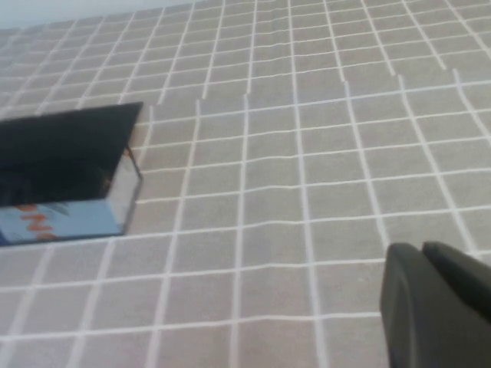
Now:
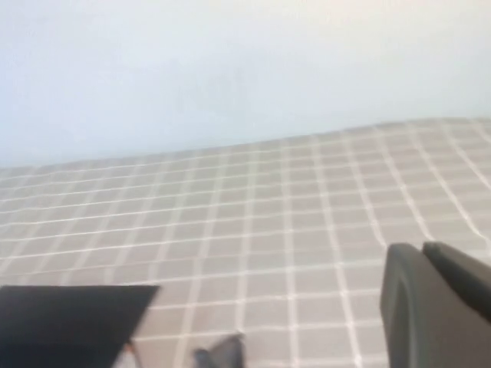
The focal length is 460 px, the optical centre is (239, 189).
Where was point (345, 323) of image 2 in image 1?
[352, 146]
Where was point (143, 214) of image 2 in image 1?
[137, 64]
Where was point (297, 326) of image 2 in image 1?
[301, 150]
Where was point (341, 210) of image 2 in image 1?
[352, 48]
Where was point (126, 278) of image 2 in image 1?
hidden
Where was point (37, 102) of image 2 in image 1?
out of view
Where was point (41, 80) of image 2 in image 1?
out of view
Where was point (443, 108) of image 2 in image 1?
out of view
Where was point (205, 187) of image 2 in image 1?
[204, 36]
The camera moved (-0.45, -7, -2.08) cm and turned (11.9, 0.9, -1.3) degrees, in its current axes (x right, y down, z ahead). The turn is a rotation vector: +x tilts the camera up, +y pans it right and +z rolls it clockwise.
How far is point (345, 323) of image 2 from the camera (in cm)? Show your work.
Match in image 1: (352, 146)
Lens distortion: small
Corrected for the turn = (352, 146) rotated by (-11.9, -0.9, 1.3) degrees = (345, 244)
Parallax in y = 244 - 323 = -79 px
Pixels from centre = 244 - 189 = 55 px
Depth = (focal length · move down - pixels from centre · move ahead) / parallax = (460 · (-7) - 55 · (-2.08)) / (-79) = (-3220 - (-114.4)) / (-79) = -3105.6 / (-79) = 39.3 cm
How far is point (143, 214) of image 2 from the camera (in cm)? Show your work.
Match in image 1: (137, 64)
Lens distortion: small
Corrected for the turn = (137, 64) rotated by (-11.9, -0.9, 1.3) degrees = (135, 160)
Parallax in y = 160 - 214 = -54 px
Pixels from centre = 160 - 189 = -29 px
Depth = (focal length · move down - pixels from centre · move ahead) / parallax = (460 · (-7) - (-29) · (-2.08)) / (-54) = (-3220 - 60.32) / (-54) = -3280.32 / (-54) = 60.7 cm
